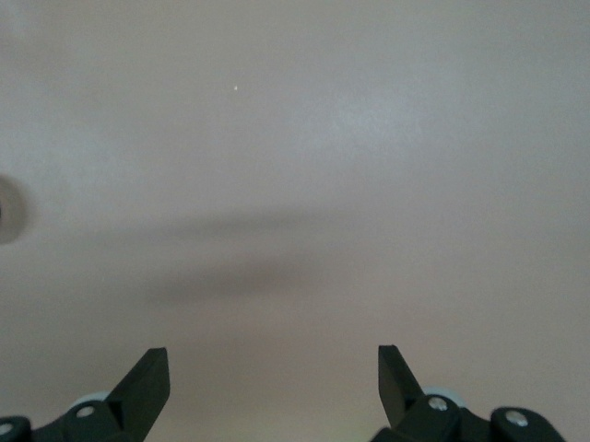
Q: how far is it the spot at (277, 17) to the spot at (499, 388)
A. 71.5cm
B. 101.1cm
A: A
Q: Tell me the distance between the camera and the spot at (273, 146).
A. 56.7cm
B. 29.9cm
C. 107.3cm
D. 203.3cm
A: A
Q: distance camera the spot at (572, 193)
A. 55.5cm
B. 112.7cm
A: A
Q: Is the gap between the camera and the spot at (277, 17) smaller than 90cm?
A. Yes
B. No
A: A
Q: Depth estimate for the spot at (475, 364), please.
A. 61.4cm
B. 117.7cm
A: A
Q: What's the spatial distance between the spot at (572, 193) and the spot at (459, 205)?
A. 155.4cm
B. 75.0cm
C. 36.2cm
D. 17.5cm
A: D
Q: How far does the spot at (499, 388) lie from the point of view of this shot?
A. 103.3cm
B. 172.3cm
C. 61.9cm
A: C
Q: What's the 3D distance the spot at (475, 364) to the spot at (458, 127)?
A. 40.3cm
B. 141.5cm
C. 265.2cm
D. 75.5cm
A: A
